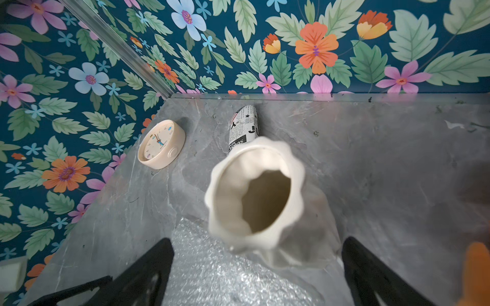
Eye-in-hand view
- From the wrist camera, does the bubble wrap at pixel [215, 277] show up left or right of the gripper?
- Left!
- Along the approach direction, how far must the gripper still advance to reach the bubble wrap at pixel [215, 277]? A rough figure will do.
- Still 8 centimetres.
- From the end effector's own viewpoint, up or down to point at the bubble wrap at pixel [215, 277]?
- Camera frame says down.
